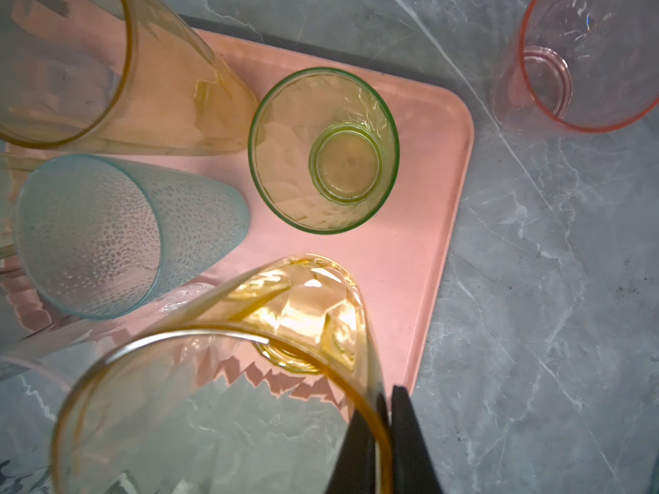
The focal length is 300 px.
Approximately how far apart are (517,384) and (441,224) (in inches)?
6.13

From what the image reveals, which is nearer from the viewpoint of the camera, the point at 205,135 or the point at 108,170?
the point at 108,170

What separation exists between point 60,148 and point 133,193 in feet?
0.098

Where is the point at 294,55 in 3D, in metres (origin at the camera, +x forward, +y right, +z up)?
(0.242, -0.026, 0.144)

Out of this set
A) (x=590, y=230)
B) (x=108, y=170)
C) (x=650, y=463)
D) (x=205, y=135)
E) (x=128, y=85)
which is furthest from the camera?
(x=650, y=463)

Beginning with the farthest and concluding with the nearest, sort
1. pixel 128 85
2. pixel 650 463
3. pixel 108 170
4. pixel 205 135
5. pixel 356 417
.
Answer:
pixel 650 463 > pixel 205 135 > pixel 108 170 > pixel 128 85 > pixel 356 417

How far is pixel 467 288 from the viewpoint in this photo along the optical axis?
0.252 metres

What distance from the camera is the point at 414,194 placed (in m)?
0.245

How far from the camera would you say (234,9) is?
0.833ft

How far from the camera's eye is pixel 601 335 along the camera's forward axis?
0.766 feet

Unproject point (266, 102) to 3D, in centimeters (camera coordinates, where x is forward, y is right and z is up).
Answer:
(16.8, -3.2, 7.4)

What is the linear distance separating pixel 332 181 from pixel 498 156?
138 millimetres

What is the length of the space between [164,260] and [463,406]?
0.869ft

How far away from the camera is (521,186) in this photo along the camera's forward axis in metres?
0.228

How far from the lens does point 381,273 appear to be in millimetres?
263

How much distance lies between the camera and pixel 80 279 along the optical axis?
0.182 meters

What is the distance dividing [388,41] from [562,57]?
13.8 centimetres

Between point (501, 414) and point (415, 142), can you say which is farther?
point (501, 414)

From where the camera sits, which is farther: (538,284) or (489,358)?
(489,358)

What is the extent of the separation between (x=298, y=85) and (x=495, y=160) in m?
0.166

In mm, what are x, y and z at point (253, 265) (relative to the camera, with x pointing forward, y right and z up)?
(287, -64, -15)

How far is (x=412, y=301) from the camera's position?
261mm

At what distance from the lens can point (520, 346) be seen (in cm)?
25.0
